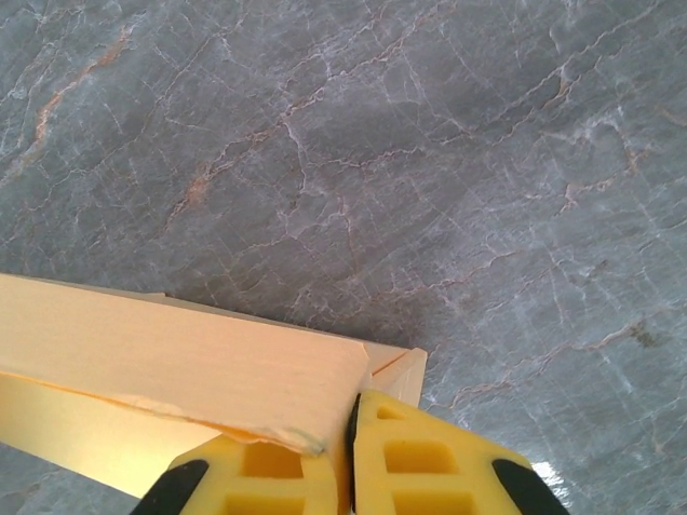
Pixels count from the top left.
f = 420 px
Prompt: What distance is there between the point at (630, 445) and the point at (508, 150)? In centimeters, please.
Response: Roughly 14.9 centimeters.

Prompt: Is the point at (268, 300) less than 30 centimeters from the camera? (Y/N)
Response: Y

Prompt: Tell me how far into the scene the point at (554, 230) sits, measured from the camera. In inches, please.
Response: The point at (554, 230) sits about 7.9 inches away.

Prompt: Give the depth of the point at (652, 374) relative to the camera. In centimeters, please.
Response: Around 19.1 centimeters.

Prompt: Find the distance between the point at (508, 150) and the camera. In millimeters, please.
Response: It's roughly 204 millimeters from the lens.

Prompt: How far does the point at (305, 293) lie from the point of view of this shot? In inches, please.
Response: Approximately 8.8 inches.

